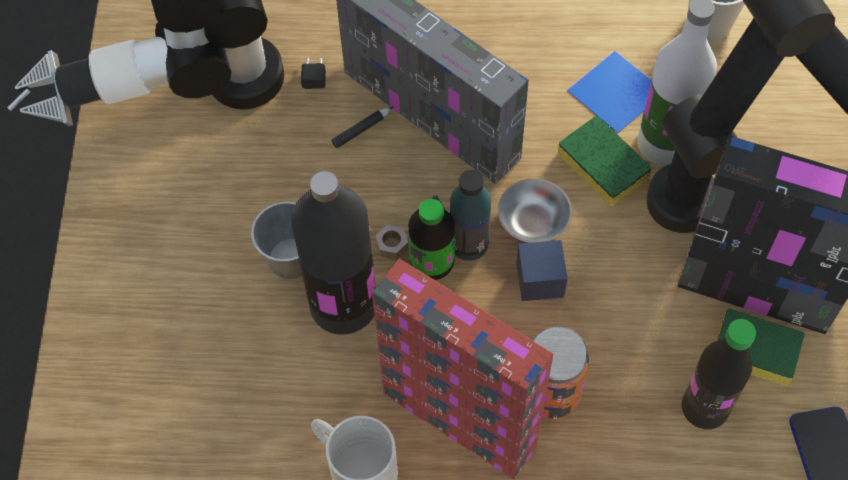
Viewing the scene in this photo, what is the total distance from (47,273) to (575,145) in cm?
122.0

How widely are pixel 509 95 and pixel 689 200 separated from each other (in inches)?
11.12

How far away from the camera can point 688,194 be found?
1.722m

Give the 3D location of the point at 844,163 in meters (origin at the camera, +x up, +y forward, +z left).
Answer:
(0.104, 1.824, -0.574)

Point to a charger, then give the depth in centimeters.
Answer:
(313, 75), 187.5 centimeters

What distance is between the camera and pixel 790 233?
153.4 cm

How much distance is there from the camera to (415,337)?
4.726ft

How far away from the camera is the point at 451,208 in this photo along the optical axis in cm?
167.2

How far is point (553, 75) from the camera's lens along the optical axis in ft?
6.228

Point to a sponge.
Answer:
(769, 347)

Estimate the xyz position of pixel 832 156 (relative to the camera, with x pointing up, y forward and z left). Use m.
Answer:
(0.114, 1.829, -0.559)

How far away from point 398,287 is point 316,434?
28.9cm

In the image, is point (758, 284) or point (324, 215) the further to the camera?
point (758, 284)

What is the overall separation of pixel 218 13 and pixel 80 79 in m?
0.215

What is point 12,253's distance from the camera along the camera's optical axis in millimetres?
2597

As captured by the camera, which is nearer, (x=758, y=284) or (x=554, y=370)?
(x=554, y=370)

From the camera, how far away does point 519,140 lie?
1.782m

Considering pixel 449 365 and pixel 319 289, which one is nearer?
pixel 449 365

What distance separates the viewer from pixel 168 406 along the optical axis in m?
1.674
